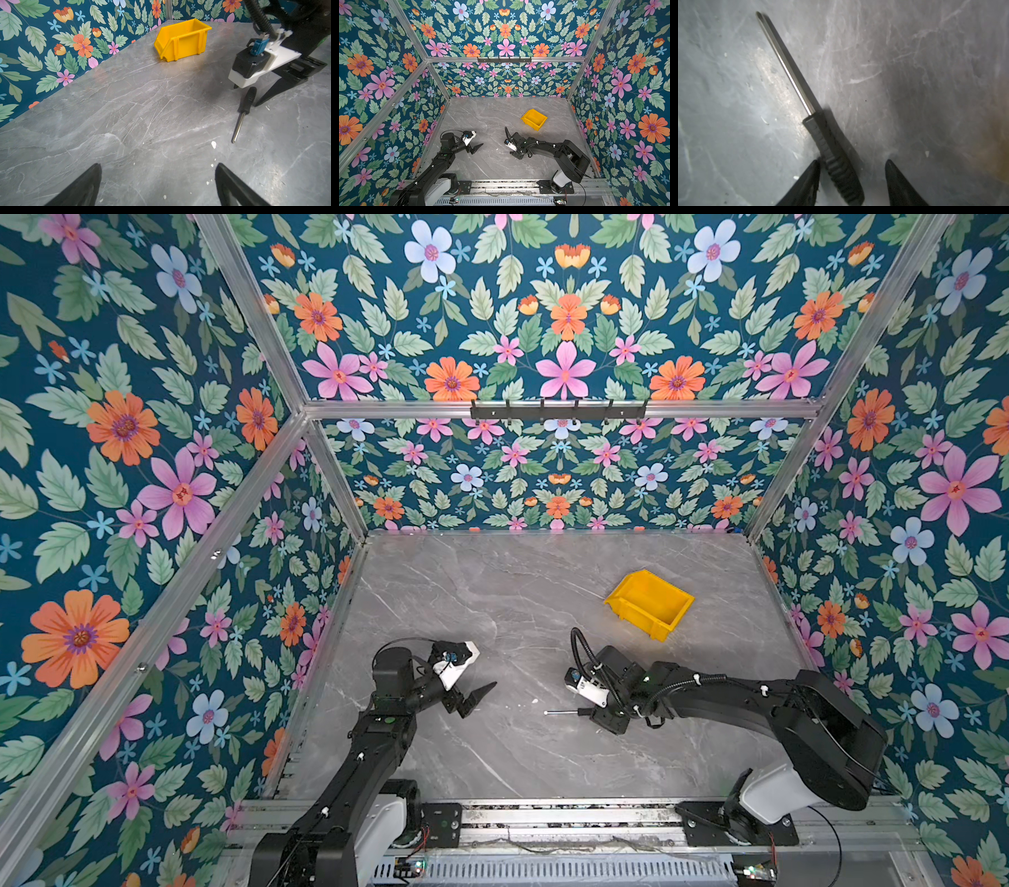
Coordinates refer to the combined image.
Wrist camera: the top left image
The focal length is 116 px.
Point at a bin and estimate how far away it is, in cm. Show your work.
Position in the image: (186, 44)
Opposite edges: (155, 47), (207, 33)
Size in pixels = sqrt((207 - 155)**2 + (47 - 33)**2) = 54 px
Physical size ~ 19.3 cm
Depth = focal length * physical size / size in pixels = 116 * 19.3 / 54 = 41.5 cm
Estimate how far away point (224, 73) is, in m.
0.351
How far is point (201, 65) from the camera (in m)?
0.397
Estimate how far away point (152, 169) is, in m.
0.204
